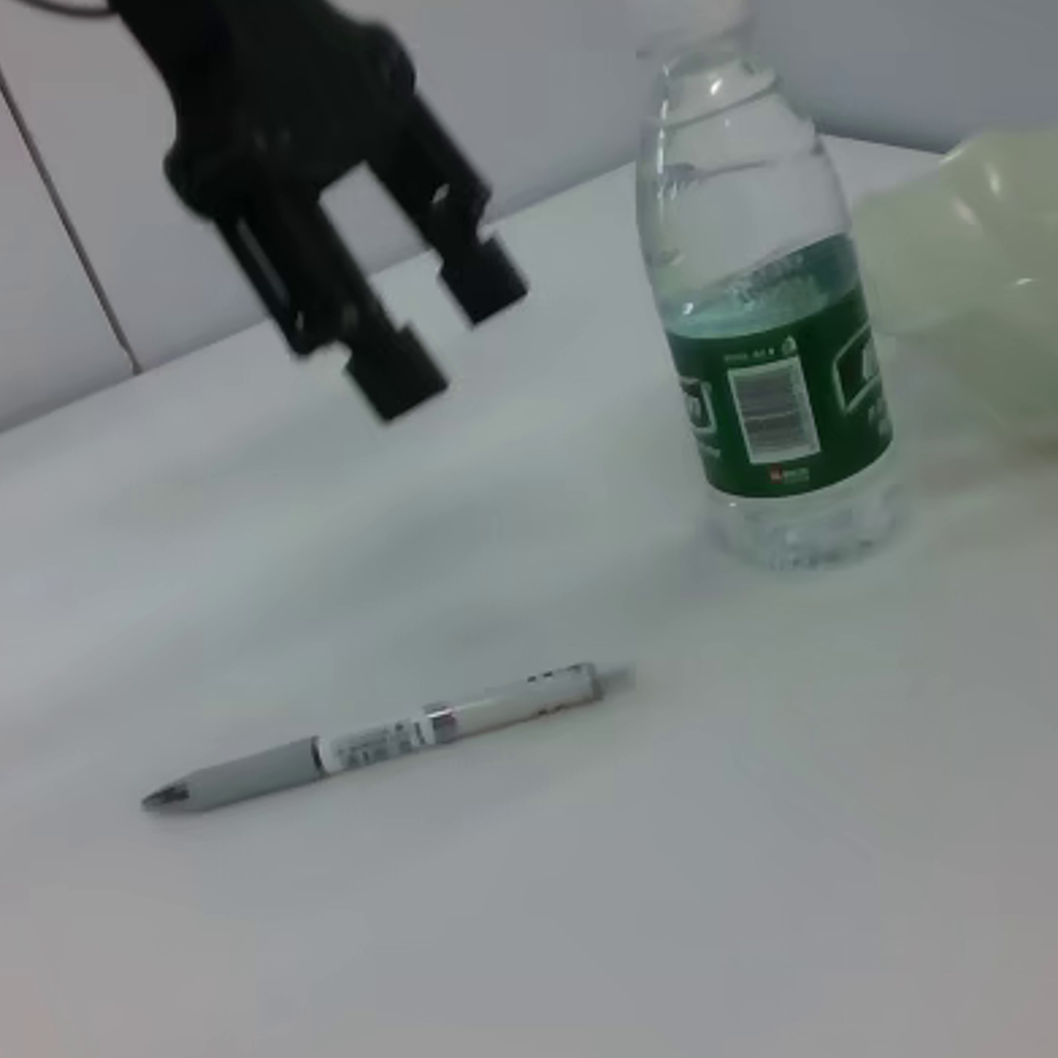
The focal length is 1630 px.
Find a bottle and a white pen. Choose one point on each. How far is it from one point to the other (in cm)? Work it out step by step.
Bottle: pixel (745, 217), depth ≈ 45.3 cm
White pen: pixel (312, 759), depth ≈ 47.4 cm
Gap in the image plane ≈ 19.6 cm
Depth gap = 47.4 - 45.3 = 2.1 cm
Straight-line distance = √(gap in the image plane² + depth gap²) = √(19.6² + 2.1²) = 19.7 cm
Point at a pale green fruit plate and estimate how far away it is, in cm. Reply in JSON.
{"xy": [997, 255], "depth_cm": 62.1}
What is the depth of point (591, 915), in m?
0.392
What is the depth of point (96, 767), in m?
0.523
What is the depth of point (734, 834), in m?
0.404
